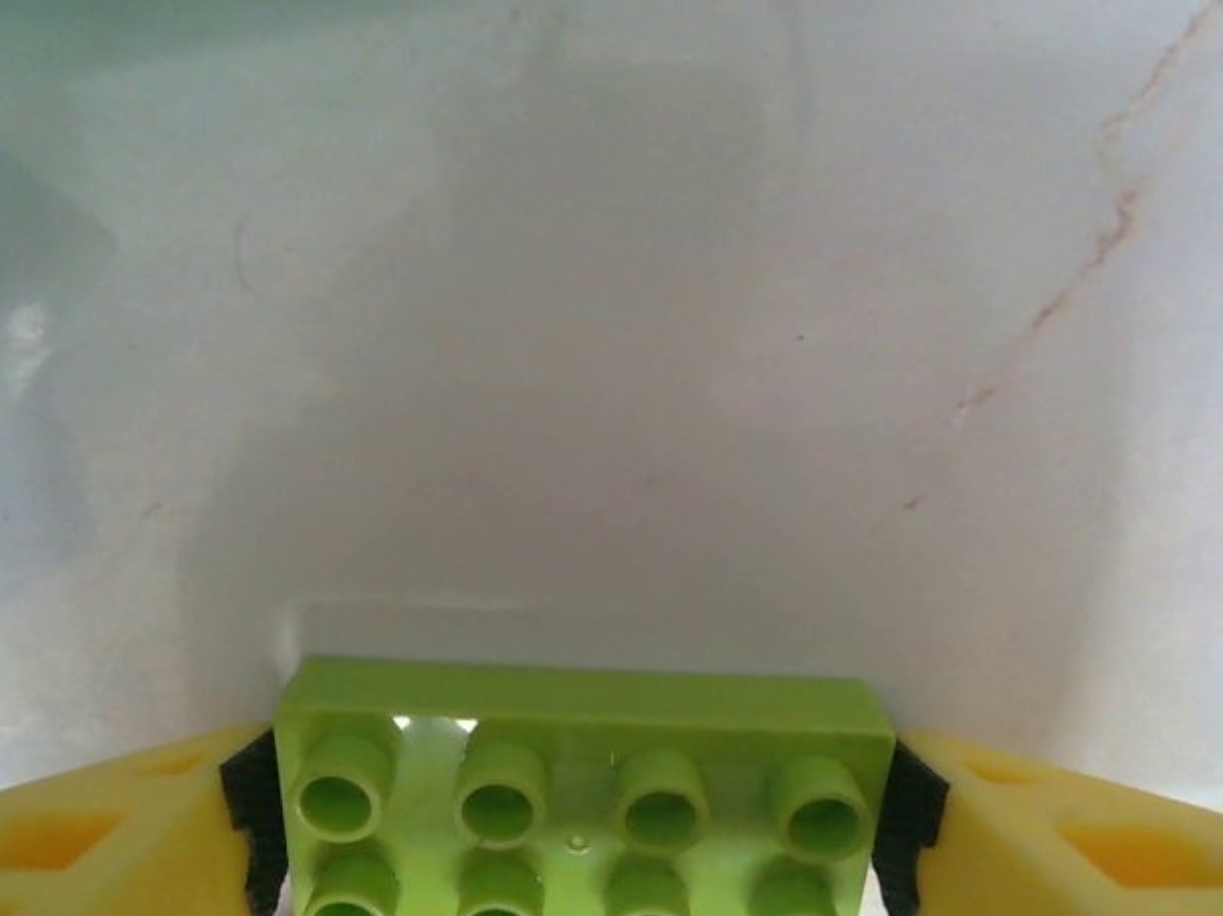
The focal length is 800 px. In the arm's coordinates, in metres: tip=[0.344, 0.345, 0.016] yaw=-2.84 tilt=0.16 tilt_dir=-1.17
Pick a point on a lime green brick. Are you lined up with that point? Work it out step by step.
Lime green brick: at (654, 818)
Spot straight below the gripper: (584, 767)
Gap right in the image: about 0.008 m
Gap up in the image: about 0.002 m
Image right, in the arm's axes = (cos(yaw), sin(yaw)) = (cos(-2.84), sin(-2.84)) = (-0.955, -0.297)
Image up, in the arm's axes = (-sin(yaw), cos(yaw)) = (0.297, -0.955)
Move = gap right * image right + gap up * image up = 0.008 * (-0.955, -0.297) + 0.002 * (0.297, -0.955) = (-0.007, -0.004) m
New position = tip + move = (0.344, 0.345) + (-0.007, -0.004) = (0.337, 0.341) m
Distance to move = sqrt((-0.007)^2 + (-0.004)^2) = 0.008 m
Lined up (within 0.02 m)? 0.008 < 0.02, so yes
